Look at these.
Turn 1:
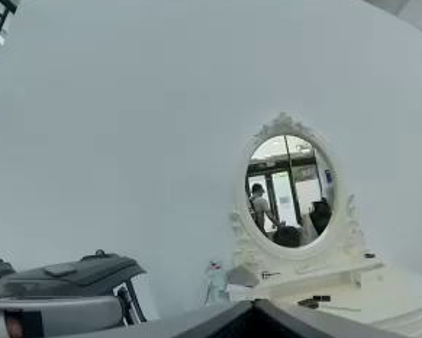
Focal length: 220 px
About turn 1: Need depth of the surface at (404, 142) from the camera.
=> Around 0.943 m
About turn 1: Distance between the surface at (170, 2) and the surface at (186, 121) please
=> Around 0.887 m
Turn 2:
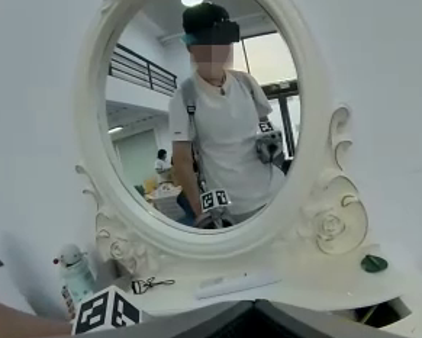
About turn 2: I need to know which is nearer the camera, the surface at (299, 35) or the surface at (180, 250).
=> The surface at (299, 35)
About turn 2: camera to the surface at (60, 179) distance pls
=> Around 0.559 m
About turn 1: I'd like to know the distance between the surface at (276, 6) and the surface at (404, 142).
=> Around 1.142 m
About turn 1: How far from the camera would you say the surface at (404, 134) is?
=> Around 0.952 m
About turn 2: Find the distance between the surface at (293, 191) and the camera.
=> Around 0.396 m
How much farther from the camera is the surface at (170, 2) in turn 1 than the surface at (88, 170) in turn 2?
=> 0.800 m
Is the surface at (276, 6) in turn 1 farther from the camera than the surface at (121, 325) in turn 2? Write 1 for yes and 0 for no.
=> 1
